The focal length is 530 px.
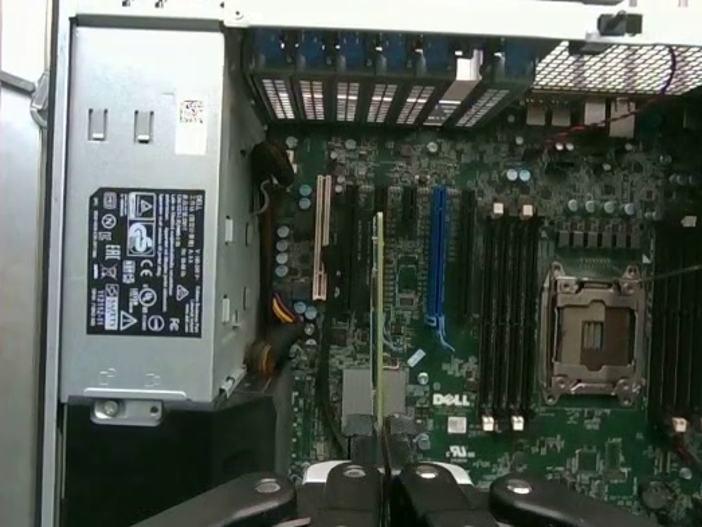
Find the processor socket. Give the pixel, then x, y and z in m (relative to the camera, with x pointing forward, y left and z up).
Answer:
(585, 335), at (0.380, -0.168, -0.052)

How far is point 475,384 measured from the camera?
0.380 metres

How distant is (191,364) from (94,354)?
0.042 metres

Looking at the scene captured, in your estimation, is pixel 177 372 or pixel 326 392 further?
pixel 326 392

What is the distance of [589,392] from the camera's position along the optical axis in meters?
0.377

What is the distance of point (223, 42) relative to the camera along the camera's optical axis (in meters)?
0.227

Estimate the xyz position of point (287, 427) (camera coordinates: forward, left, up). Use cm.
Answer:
(32.9, 3.9, -10.1)

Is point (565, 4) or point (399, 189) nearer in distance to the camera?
point (565, 4)

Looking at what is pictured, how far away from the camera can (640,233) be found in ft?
1.253

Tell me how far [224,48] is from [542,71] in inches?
7.44

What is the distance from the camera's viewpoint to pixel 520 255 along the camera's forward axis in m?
0.378

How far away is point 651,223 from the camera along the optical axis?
15.03 inches

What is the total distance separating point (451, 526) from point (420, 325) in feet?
0.979

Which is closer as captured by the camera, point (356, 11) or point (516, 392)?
point (356, 11)

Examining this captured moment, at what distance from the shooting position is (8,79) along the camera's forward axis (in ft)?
1.242

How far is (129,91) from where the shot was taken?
0.226m

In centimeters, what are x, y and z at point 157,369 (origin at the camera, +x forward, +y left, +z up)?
(23.0, 8.4, -4.6)

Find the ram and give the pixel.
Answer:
(380,329)

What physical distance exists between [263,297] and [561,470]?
24.8 centimetres
